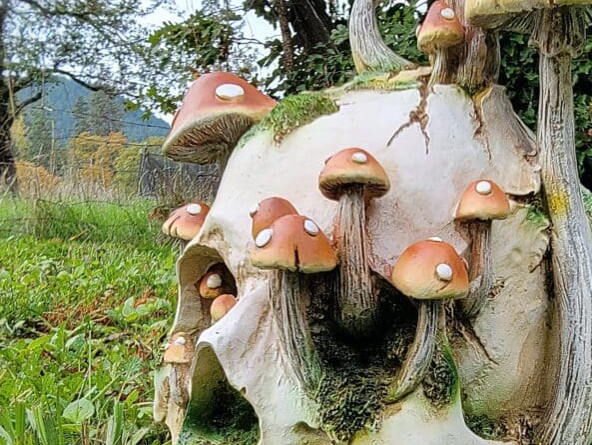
Can you tell how far the small mushroom at <350, 233> is from the camera in cm? Format: JSON
=> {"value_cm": 40.8}
What's the range from the camera to the mushroom stem at <566, 268> in cm? Format: JSON
=> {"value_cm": 43.5}
The skull sculpture is how far from the camera in cm? Format: JSON
=> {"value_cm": 42.9}
30 centimetres: is point <402, 161> farther than that from the camera? Format: JSON
=> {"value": true}
